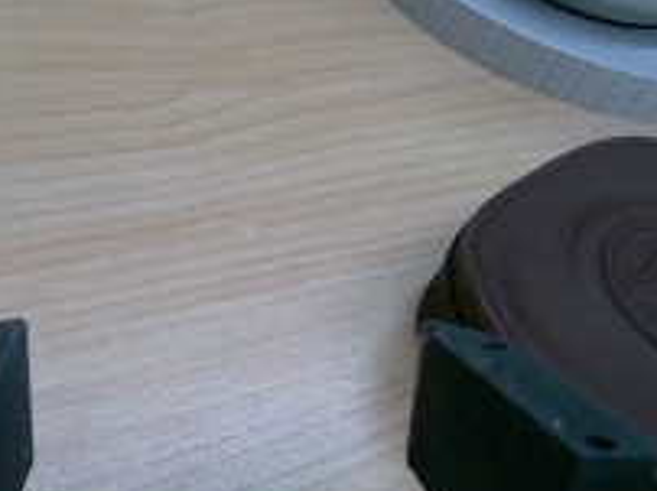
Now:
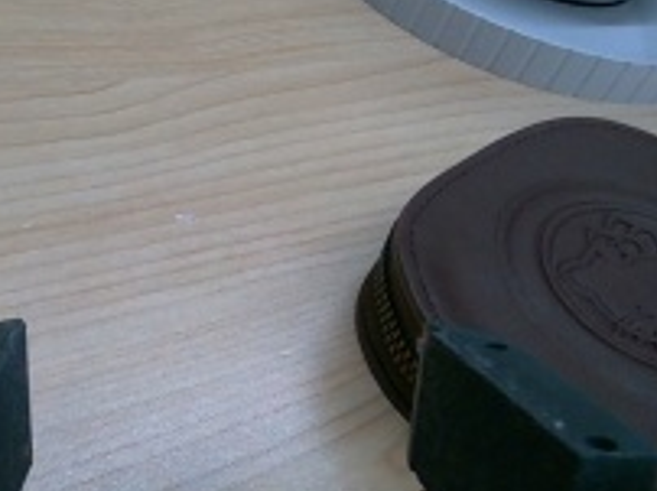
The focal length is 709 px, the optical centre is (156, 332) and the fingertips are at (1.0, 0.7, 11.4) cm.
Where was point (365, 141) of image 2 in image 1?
[421, 157]
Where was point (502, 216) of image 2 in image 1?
[564, 231]
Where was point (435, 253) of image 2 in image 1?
[501, 265]
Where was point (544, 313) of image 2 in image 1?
[611, 326]
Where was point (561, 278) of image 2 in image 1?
[625, 291]
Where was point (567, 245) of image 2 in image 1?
[630, 260]
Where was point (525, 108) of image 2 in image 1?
[575, 128]
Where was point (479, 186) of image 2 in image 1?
[541, 202]
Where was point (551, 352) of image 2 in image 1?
[618, 364]
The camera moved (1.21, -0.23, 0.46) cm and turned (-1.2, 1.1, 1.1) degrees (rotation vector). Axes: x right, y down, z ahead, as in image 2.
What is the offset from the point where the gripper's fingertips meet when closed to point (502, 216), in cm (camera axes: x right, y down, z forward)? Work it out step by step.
Match in image 1: (564, 231)
Lens distortion: small
With the camera's turn undone = (564, 231) rotated by (1.2, -1.1, -1.1) degrees = (545, 209)
Parallax in x = 545 - 502 = 43 px
Pixels from centre = 545 - 156 = 389 px
Depth = (focal length * move right - pixels from centre * move ahead) / parallax = (709 * 1.21 - 389 * 0.46) / 43 = (857.89 - 178.94) / 43 = 678.95 / 43 = 15.8 cm
Right of the camera = (x - centre x) * depth / focal length = (502 - 156) * 15.8 / 709 = 7.7 cm
Down from the camera = (y - centre y) * depth / focal length = (216 - 332) * 15.8 / 709 = -2.6 cm
Offset = (right, down, depth) - fingertips = (7.7, -2.6, 15.8) - (1.0, 0.7, 11.4) = (6.7, -3.3, 4.4) cm
Between the fingers? no
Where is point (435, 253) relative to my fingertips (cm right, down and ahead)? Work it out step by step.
Match in image 1: (501, 265)
Lens distortion: small
With the camera's turn undone = (501, 265) rotated by (1.2, -1.1, -1.1) degrees = (484, 244)
Parallax in x = 484 - 435 = 49 px
Pixels from centre = 484 - 156 = 328 px
Depth = (focal length * move right - pixels from centre * move ahead) / parallax = (709 * 1.21 - 328 * 0.46) / 49 = (857.89 - 150.88) / 49 = 707.01 / 49 = 14.4 cm
Right of the camera = (x - centre x) * depth / focal length = (435 - 156) * 14.4 / 709 = 5.7 cm
Down from the camera = (y - centre y) * depth / focal length = (253 - 332) * 14.4 / 709 = -1.6 cm
Offset = (right, down, depth) - fingertips = (5.7, -1.6, 14.4) - (1.0, 0.7, 11.4) = (4.7, -2.3, 3.0) cm
Between the fingers? no
